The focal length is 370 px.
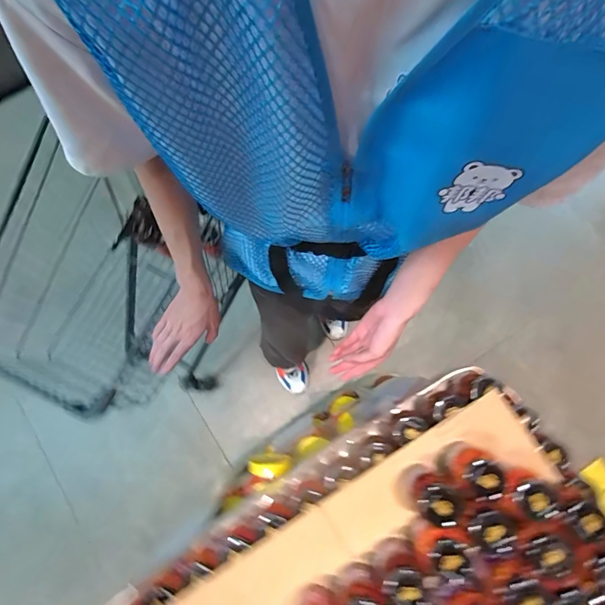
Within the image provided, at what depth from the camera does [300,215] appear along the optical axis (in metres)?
0.374

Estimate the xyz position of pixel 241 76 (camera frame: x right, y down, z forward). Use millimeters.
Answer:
(-40, -151, 244)

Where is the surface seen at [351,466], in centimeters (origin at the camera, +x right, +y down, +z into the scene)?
(8.8, 29.9, 66.4)

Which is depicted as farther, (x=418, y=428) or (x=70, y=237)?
(x=70, y=237)

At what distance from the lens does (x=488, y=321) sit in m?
1.587

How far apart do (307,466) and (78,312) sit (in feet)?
2.671

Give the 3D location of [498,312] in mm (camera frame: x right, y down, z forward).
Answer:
(851, 44, 1589)

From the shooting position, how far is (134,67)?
0.748ft

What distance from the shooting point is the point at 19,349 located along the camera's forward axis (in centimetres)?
94.4

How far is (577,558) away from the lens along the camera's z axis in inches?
21.48

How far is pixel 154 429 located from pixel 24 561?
809 millimetres

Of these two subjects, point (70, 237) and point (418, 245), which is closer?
point (418, 245)

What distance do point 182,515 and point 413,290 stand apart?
1468 millimetres

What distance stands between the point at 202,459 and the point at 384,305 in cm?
135.5

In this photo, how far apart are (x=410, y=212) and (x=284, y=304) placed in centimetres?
96.8

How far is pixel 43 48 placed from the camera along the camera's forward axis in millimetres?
254

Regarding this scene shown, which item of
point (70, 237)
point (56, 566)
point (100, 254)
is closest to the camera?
point (70, 237)

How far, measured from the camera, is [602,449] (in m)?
1.527

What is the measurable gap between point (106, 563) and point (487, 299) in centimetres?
199.1

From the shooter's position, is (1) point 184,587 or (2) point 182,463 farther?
(2) point 182,463

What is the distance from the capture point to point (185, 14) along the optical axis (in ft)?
0.698

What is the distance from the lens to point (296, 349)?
51.00 inches

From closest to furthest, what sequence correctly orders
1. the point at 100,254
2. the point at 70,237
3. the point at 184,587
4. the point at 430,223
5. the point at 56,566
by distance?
the point at 430,223, the point at 184,587, the point at 70,237, the point at 100,254, the point at 56,566
